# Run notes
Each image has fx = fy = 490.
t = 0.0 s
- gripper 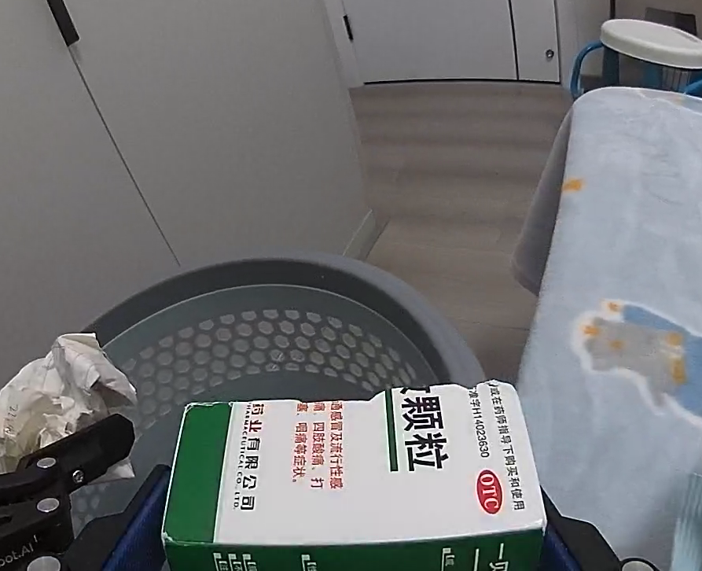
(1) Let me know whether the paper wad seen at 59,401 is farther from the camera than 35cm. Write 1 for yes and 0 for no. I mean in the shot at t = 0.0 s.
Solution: 0
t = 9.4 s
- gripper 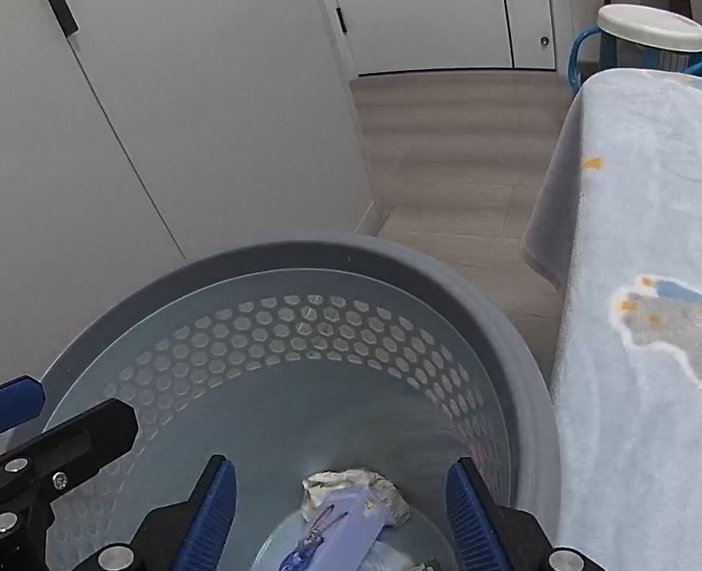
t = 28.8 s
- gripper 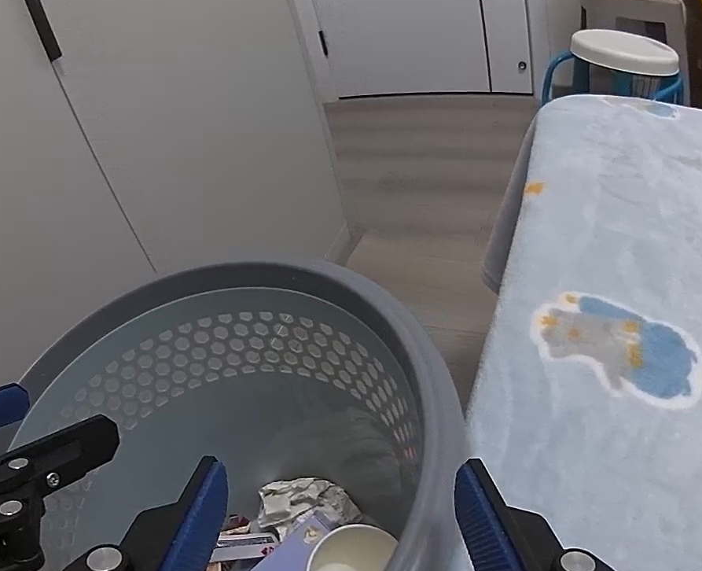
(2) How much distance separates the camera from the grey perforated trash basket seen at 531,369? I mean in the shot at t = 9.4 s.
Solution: ~16.2cm
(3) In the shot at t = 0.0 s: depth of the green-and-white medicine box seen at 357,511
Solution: ~8.6cm
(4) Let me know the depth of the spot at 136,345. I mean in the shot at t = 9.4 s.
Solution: ~26.8cm
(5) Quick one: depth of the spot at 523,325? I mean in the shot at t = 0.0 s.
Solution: ~80.9cm
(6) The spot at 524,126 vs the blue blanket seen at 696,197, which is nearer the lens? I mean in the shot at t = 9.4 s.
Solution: The blue blanket seen at 696,197
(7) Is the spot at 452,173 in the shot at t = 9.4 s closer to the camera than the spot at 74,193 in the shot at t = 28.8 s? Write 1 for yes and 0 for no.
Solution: 0
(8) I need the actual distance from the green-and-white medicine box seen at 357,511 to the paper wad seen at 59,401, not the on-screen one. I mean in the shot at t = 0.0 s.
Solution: ~14.6cm
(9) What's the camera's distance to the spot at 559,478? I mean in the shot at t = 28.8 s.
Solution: ~16.0cm
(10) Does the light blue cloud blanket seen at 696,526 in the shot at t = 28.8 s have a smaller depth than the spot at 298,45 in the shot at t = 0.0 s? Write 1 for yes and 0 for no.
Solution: 1
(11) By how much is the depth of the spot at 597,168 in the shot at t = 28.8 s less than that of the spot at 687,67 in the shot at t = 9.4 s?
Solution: 44.4cm
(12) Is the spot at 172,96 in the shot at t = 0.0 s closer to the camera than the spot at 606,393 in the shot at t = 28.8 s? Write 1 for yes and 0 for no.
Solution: 0
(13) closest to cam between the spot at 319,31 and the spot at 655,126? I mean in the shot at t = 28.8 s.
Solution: The spot at 655,126
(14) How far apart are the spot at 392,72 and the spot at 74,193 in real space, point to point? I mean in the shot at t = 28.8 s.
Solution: ~156.6cm
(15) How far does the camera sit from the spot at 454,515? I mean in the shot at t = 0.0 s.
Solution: ~8.4cm
